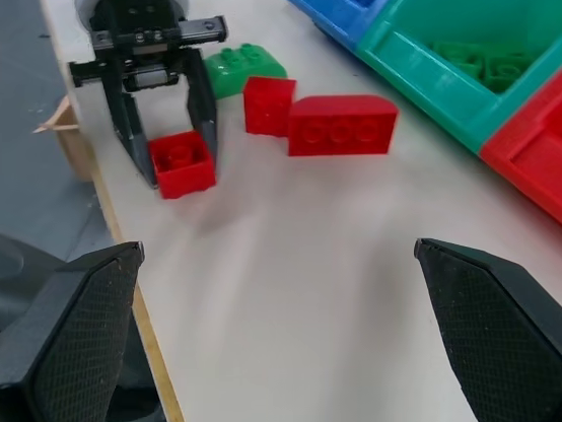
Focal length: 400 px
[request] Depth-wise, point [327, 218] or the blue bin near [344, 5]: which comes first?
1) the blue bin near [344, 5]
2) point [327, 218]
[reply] 2
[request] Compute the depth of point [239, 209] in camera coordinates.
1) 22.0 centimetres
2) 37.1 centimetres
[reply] 1
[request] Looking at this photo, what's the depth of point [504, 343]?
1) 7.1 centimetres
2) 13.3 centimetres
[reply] 1
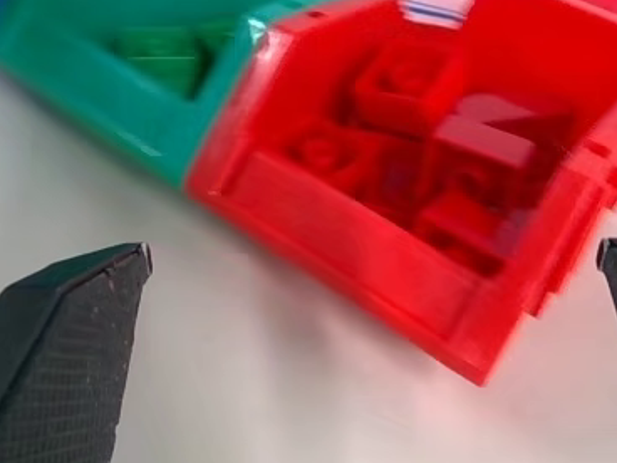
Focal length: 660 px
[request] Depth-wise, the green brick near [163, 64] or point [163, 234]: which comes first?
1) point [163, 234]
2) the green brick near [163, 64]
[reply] 1
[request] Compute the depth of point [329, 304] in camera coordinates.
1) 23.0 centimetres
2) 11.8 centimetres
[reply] 1
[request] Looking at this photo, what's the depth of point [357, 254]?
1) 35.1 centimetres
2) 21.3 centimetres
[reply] 2
